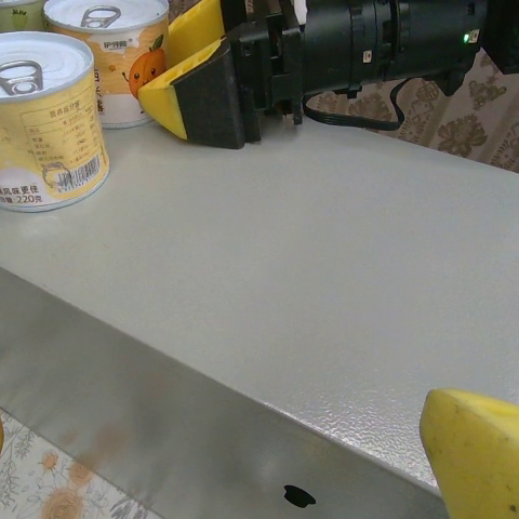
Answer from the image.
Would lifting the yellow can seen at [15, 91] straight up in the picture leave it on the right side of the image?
no
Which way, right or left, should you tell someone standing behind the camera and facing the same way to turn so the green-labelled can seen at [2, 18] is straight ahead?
left
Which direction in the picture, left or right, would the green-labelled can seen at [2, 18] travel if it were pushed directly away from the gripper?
left
